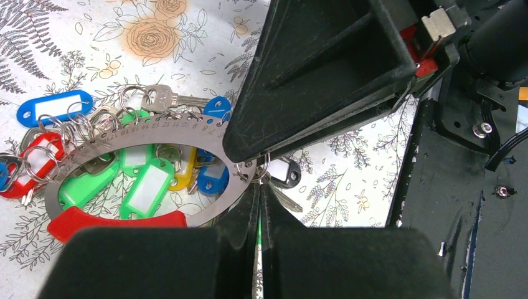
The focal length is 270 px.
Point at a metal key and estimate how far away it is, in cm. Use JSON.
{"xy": [167, 99], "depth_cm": 20.7}
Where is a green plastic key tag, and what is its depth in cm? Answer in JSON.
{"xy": [146, 194], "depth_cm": 17.6}
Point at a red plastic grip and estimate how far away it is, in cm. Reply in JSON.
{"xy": [74, 220], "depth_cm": 14.7}
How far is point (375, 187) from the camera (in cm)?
21.0
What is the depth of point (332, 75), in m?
0.104
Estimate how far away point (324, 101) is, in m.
0.104
